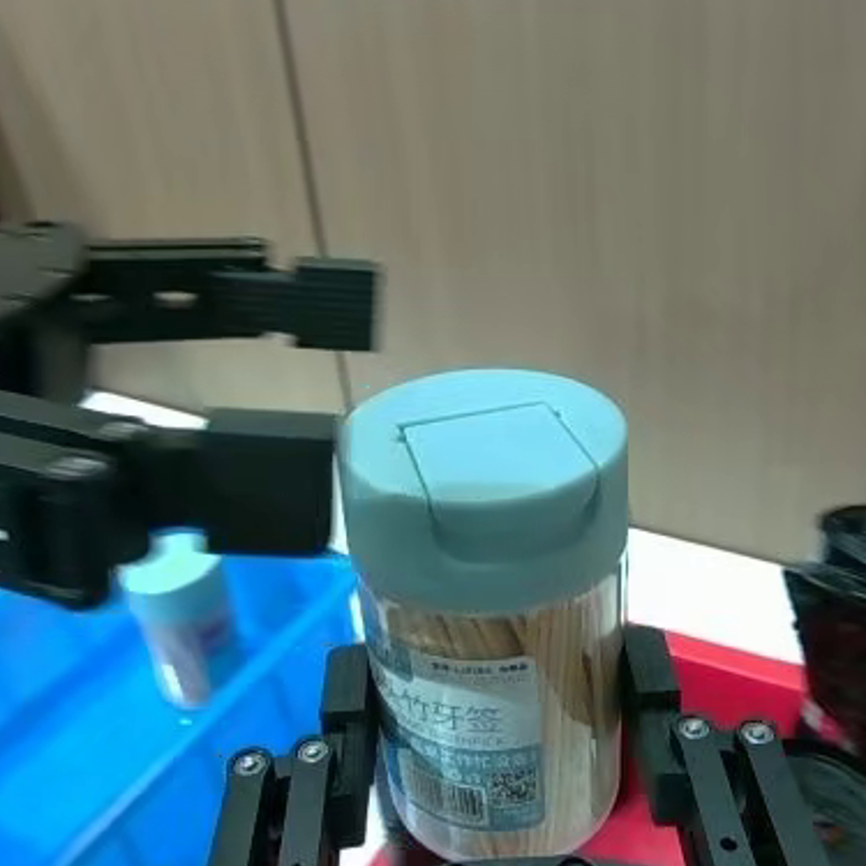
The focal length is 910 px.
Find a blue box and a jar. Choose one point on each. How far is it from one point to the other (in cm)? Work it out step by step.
Blue box: pixel (5, 786), depth: about 44.8 cm
Jar: pixel (483, 474), depth: about 12.8 cm
Difference in the image plane: about 30.0 cm
Depth difference = 44.8 - 12.8 = 32.0 cm
Total distance = sqrt(difference in the image plane^2 + depth difference^2) = sqrt(30.0^2 + 32.0^2) = 43.9 cm
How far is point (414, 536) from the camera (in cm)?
12.6
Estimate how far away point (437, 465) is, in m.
0.131
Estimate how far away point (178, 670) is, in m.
0.465
